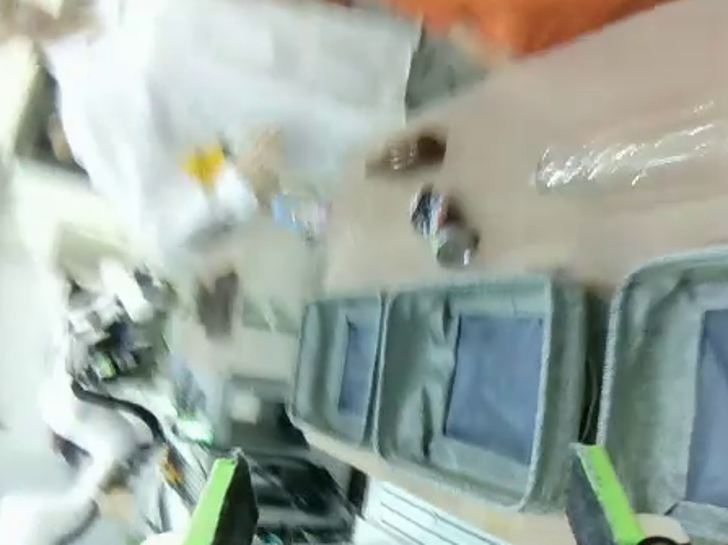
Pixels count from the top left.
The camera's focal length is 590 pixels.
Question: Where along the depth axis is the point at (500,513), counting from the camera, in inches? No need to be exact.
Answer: 24 in, roughly.

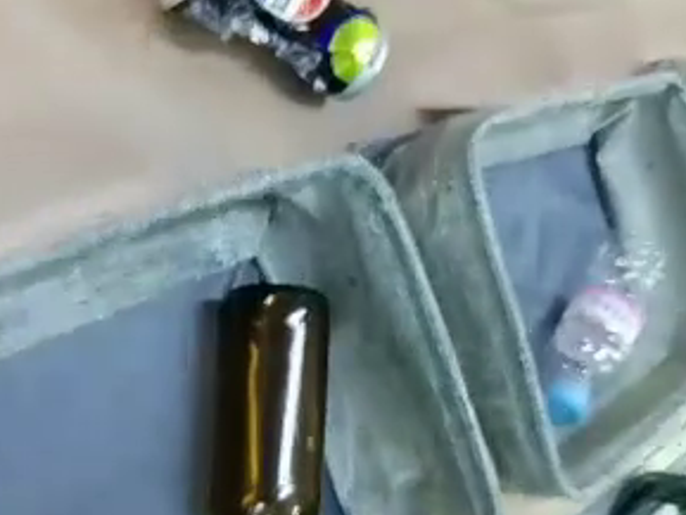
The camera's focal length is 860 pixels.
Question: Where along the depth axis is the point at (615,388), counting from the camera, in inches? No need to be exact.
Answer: 24 in, roughly.

